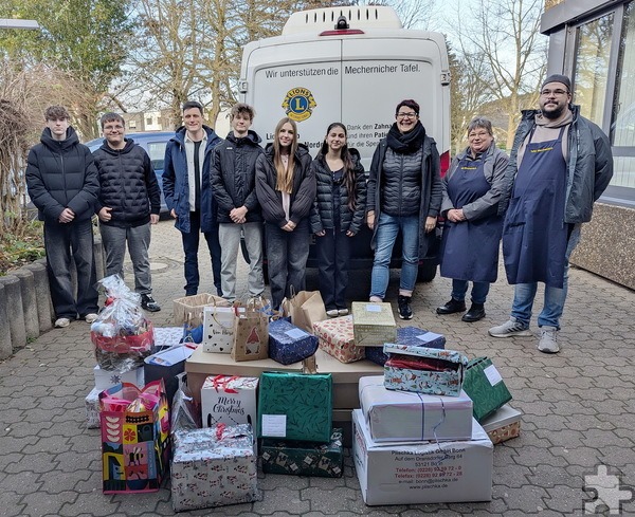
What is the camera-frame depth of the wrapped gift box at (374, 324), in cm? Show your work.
Edges: (352, 324), (396, 324)
Real size across the view ≈ 22.8 cm
Apparent size = 396 − 352 = 44 px
Focal length ≈ 540 px
Distance from the camera = focal length × real size / apparent size = 540 × 22.8 / 44 = 279.8 cm
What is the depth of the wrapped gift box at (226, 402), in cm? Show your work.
Edges: (200, 400), (257, 400)
Real size across the view ≈ 29.0 cm
Apparent size = 257 − 200 = 57 px
Distance from the camera = focal length × real size / apparent size = 540 × 29.0 / 57 = 274.7 cm
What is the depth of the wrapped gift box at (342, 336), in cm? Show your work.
Edges: (330, 318), (347, 363)
Real size across the view ≈ 26.6 cm
Apparent size = √((347 − 330)² + (363 − 318)²) = 48 px
Distance from the camera = focal length × real size / apparent size = 540 × 26.6 / 48 = 299.2 cm
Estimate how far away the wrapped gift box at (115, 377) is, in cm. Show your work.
Edges: (94, 379), (144, 375)
Real size across the view ≈ 29.2 cm
Apparent size = √((144 − 94)² + (379 − 375)²) = 50 px
Distance from the camera = focal length × real size / apparent size = 540 × 29.2 / 50 = 315.4 cm
